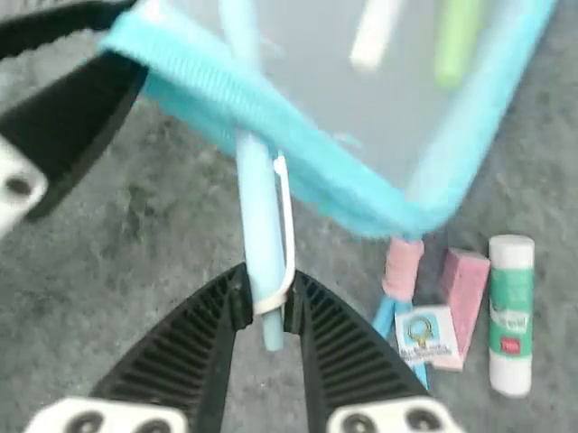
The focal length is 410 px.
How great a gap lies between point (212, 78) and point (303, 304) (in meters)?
0.067

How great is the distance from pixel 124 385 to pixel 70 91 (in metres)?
0.075

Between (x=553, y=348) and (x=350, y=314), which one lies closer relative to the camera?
(x=350, y=314)

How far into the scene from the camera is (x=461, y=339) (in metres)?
0.204

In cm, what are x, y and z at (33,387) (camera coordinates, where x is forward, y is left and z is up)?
(21.3, 13.8, -9.0)

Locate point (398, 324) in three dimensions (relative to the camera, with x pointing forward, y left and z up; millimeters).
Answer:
(202, -50, -53)

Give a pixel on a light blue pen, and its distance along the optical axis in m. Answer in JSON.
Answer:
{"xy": [256, 208], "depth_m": 0.124}

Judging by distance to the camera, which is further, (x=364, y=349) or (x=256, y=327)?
(x=256, y=327)

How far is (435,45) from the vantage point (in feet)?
0.623

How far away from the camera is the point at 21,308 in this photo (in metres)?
0.204

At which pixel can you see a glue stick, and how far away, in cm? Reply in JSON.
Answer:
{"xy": [511, 311], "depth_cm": 20.1}

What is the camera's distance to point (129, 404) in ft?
0.246

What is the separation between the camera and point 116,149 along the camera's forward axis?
193 mm

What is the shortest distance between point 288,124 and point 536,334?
19.2 cm

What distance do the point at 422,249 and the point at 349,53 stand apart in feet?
0.317

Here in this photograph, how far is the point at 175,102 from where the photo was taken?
13.3 cm

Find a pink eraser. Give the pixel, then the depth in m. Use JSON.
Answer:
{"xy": [465, 303], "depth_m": 0.201}

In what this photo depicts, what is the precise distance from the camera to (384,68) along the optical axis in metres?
0.191

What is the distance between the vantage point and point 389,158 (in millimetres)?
199

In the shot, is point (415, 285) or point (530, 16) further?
point (415, 285)
